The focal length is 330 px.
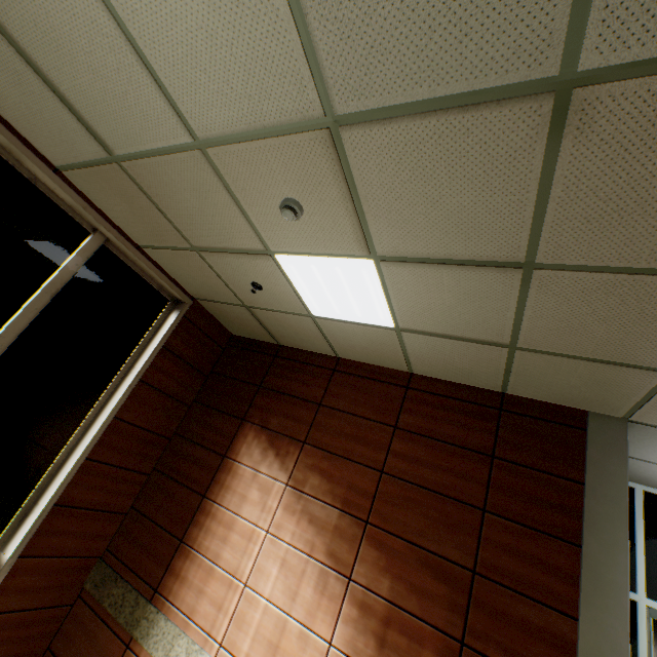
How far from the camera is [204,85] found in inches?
70.9

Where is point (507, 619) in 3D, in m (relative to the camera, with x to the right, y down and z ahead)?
(1.43, 2.32, 2.62)

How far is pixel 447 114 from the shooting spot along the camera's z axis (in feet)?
4.82

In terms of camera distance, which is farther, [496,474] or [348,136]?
[496,474]

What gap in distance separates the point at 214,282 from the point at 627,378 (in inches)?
160

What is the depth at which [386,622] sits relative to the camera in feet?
9.35

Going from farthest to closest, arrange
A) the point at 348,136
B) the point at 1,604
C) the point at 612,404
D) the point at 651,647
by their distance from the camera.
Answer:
the point at 651,647
the point at 1,604
the point at 612,404
the point at 348,136

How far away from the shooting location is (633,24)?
105cm

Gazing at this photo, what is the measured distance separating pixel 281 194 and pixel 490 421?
301cm

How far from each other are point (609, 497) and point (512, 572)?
1036mm

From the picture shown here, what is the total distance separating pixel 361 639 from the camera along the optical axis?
2.84 meters

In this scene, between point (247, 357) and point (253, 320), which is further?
point (247, 357)

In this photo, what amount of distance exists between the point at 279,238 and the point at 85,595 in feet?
15.6

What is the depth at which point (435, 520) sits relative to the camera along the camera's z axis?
3.13 meters

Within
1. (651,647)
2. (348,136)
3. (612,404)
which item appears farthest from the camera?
(651,647)

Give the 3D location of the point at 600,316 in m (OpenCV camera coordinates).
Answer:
(1.75, -0.08, 2.12)

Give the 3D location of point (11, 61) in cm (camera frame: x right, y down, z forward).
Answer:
(-210, -178, 218)

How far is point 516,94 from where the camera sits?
1.33 meters

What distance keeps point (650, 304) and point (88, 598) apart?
6.04 meters

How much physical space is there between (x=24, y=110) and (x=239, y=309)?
261cm

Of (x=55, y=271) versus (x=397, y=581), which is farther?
(x=55, y=271)

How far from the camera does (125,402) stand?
4047 mm

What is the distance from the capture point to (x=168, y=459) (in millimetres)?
4527
